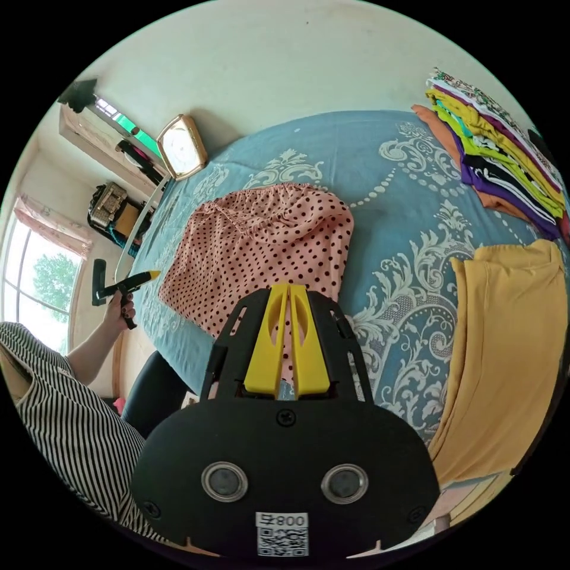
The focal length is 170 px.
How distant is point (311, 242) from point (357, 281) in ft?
0.351

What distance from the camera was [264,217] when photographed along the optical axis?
0.389 metres

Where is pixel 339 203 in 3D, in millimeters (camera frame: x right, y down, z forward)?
(96, -160, 273)

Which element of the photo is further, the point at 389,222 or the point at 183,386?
the point at 183,386

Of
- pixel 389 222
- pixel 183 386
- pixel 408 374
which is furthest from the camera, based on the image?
pixel 183 386

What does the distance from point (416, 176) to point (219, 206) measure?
0.546 meters

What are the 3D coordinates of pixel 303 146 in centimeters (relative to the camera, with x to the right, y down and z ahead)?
(5.4, -48.1, 43.4)

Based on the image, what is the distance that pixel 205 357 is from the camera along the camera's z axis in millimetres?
343

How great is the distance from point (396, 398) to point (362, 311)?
0.473 feet

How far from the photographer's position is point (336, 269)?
0.261 meters

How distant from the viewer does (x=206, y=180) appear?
0.680m

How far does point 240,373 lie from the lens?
6.4 centimetres

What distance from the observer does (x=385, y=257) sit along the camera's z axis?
24.8cm

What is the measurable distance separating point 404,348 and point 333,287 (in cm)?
14.5

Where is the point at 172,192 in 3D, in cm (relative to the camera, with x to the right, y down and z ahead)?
(-83.5, -71.3, 91.5)

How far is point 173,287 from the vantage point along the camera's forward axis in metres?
0.448

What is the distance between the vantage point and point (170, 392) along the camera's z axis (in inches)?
16.67

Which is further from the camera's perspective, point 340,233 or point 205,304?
point 205,304

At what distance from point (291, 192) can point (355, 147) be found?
258 millimetres

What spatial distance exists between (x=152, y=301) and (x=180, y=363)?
36.5 centimetres

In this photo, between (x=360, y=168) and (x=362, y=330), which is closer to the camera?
(x=362, y=330)

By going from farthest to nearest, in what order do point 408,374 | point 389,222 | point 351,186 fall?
point 351,186 > point 389,222 > point 408,374

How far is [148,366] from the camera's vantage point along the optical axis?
442 mm
